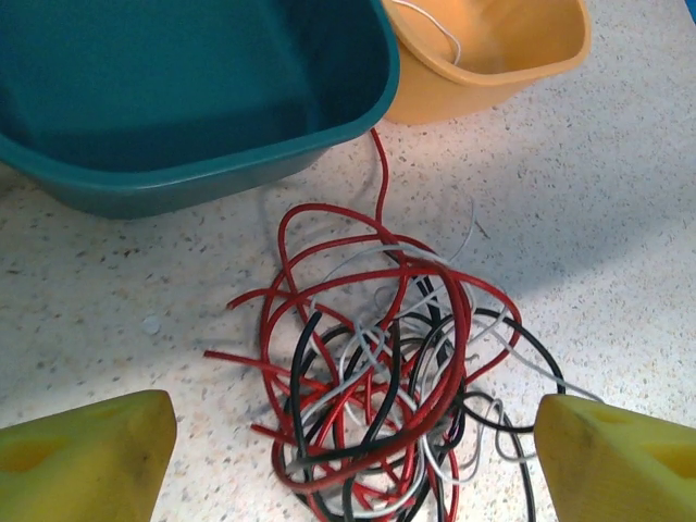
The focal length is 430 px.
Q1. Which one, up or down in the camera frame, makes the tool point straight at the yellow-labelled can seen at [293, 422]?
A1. not in the image

Q2. Locate the orange bin and estimate the distance from the camera (cm).
A2. [489, 56], 30.9 centimeters

